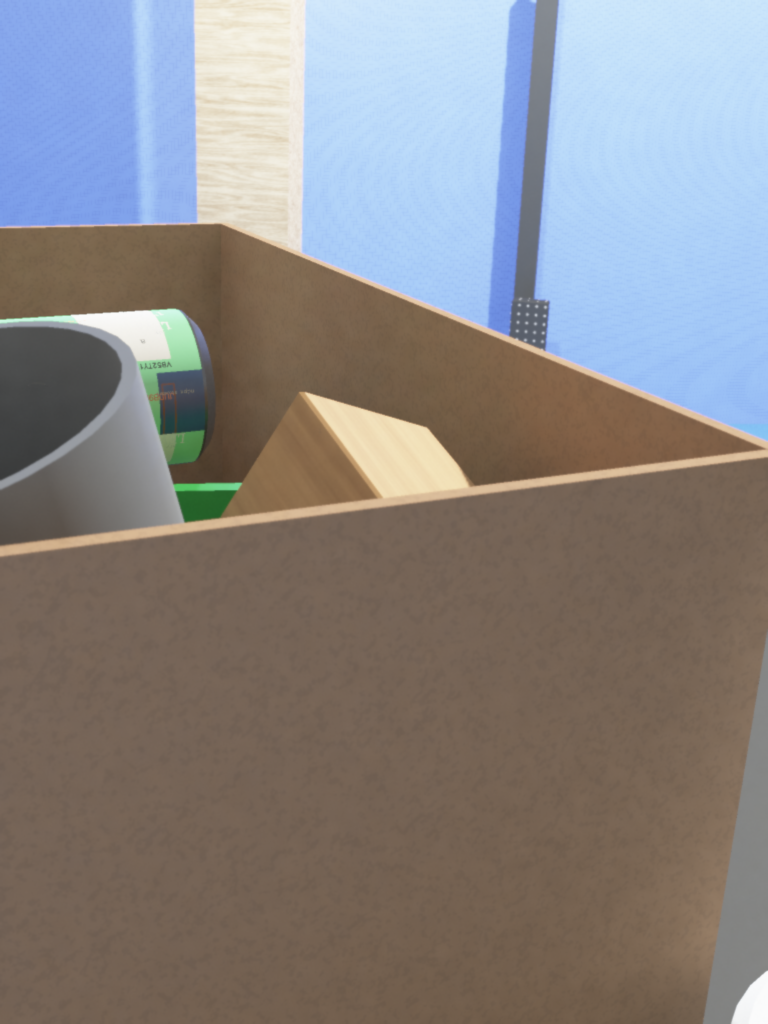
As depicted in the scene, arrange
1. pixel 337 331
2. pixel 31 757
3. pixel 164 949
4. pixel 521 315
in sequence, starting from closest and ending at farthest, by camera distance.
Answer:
pixel 31 757 → pixel 164 949 → pixel 337 331 → pixel 521 315

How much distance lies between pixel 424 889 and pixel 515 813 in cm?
2.5

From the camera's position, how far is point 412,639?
23.7cm

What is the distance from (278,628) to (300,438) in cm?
10.1

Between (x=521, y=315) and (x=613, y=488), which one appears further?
(x=521, y=315)

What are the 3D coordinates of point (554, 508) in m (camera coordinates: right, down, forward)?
(0.034, -0.001, 0.242)

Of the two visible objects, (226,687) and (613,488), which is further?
(613,488)

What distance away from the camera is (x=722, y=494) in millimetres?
260

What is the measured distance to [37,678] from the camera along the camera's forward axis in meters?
0.206

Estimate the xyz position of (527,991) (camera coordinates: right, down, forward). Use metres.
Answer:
(0.034, 0.112, 0.286)

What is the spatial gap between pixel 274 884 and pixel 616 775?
82 mm

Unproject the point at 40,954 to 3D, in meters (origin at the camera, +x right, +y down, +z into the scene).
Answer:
(-0.063, 0.081, 0.224)

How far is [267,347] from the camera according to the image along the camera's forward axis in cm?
54.2

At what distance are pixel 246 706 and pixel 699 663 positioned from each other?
0.354 ft

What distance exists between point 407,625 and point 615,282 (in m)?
3.101

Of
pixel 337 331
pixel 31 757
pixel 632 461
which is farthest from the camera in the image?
pixel 337 331

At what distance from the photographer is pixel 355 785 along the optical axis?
243 millimetres

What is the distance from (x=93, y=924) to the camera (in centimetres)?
22.7

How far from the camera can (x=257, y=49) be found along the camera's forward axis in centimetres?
246.6

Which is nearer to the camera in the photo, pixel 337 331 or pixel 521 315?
pixel 337 331

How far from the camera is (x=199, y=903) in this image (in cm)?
23.6

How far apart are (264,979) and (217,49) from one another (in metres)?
2.481

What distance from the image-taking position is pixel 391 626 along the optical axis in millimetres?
234
